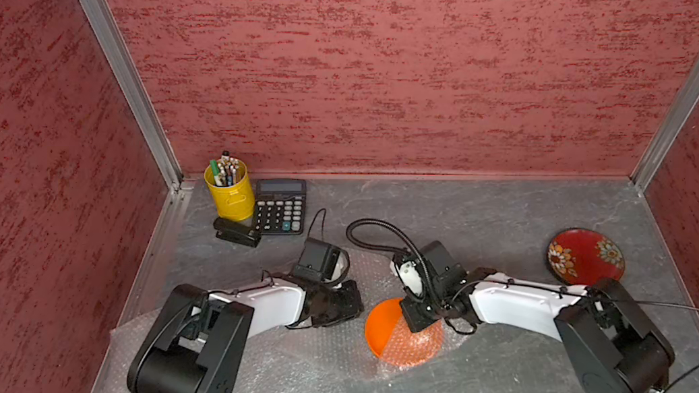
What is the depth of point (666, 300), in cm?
102.0
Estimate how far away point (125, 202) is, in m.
1.051
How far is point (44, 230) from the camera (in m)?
0.800
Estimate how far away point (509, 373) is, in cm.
91.9
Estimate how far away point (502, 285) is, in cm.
68.6
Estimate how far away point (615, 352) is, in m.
0.530
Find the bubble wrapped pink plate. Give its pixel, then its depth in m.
(300, 385), 0.889 m
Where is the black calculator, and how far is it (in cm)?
(279, 206), 114.7 cm
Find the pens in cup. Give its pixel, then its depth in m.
(225, 169), 1.009 m
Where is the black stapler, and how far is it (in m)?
(245, 232), 1.081 m
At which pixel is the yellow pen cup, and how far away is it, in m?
(234, 203), 1.083 m
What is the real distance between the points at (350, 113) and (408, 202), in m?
0.255
